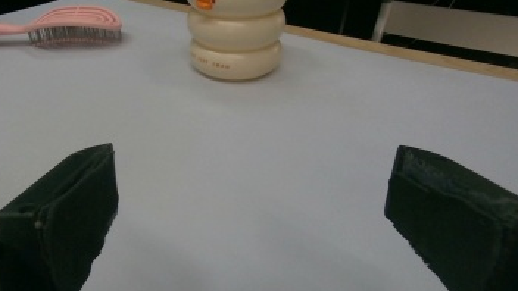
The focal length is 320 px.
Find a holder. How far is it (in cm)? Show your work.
Pixel: (237, 22)
Edges: (189, 24), (284, 24)
Size in pixels = 284 − 189 = 95 px
Physical size ≈ 9.4 cm
Depth = focal length × physical size ÷ size in pixels = 320 × 9.4 ÷ 95 = 31.7 cm
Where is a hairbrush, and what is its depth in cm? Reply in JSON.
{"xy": [31, 25], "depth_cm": 39.9}
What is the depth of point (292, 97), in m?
0.310
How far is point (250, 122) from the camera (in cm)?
27.7
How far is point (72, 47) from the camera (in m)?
0.418
